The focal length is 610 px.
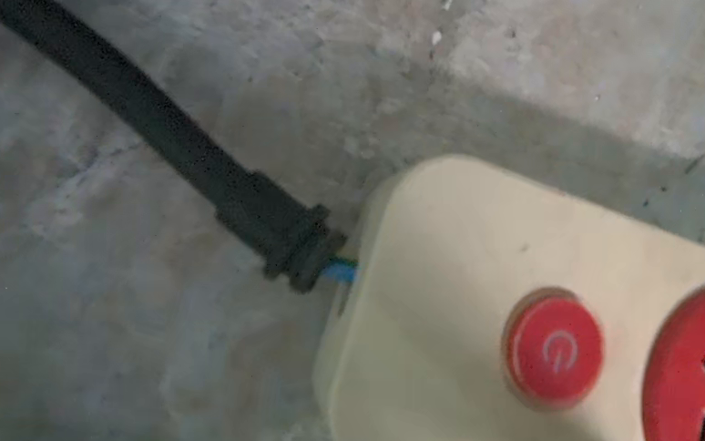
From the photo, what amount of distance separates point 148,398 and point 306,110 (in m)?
0.053

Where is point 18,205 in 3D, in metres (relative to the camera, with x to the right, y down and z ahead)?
(-0.051, -0.003, 0.119)

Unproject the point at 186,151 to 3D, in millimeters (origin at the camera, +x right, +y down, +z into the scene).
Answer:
(-26, -11, 114)

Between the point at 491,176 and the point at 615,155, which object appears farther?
the point at 615,155

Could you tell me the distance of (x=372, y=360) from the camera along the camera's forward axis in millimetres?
96

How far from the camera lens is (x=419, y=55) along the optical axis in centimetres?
12.4

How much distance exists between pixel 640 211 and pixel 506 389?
0.057 m

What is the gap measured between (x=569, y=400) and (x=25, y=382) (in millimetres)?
88

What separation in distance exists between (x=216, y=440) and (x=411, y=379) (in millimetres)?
42

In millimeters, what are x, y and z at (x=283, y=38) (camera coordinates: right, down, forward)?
(-12, -32, 122)

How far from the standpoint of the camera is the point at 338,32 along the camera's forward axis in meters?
0.122

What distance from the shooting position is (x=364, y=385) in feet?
0.316

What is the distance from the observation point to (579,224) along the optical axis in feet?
0.316

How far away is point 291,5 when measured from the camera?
122 mm

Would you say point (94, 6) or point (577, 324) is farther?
point (94, 6)

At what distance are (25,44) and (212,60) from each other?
1.08 inches

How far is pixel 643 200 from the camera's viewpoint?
0.128 metres

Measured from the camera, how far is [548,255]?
97 mm

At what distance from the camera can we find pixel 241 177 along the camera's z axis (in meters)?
0.113

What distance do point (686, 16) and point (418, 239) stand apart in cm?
9.0

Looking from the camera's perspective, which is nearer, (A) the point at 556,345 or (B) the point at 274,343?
(A) the point at 556,345
